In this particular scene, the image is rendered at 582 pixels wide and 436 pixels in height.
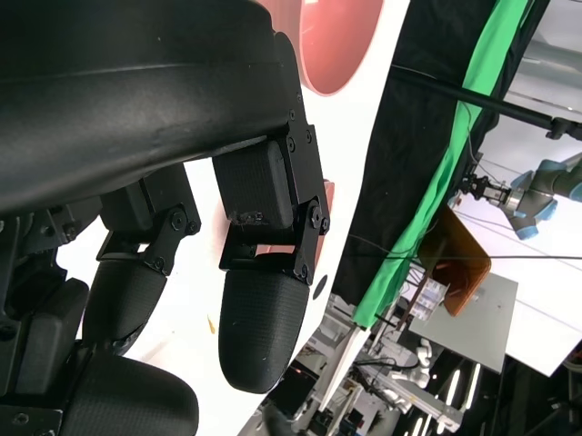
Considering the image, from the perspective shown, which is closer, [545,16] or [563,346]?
[545,16]

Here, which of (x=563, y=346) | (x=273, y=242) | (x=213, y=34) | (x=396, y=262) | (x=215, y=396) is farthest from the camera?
(x=563, y=346)

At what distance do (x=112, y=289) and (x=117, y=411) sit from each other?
5.1 cm

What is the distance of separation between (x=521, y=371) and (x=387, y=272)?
537.2 centimetres

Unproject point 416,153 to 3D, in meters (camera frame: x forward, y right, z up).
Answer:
(0.867, 0.291, 0.155)

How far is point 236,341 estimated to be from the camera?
0.104 meters

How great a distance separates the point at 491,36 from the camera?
68.1 centimetres

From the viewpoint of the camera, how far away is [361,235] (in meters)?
1.026

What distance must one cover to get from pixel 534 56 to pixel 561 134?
106.2cm

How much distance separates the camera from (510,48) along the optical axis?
953 mm

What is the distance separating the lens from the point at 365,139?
1.880ft

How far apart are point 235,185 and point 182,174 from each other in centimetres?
3.7

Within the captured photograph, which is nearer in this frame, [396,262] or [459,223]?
[396,262]

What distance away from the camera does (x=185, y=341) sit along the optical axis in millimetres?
352

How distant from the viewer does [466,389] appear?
5428 millimetres

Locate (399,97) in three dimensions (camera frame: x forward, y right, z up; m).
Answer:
(0.826, 0.238, 0.278)

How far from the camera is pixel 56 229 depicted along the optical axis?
78 mm

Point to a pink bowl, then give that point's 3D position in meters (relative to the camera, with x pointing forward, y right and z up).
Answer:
(332, 40), at (0.282, 0.029, 0.140)
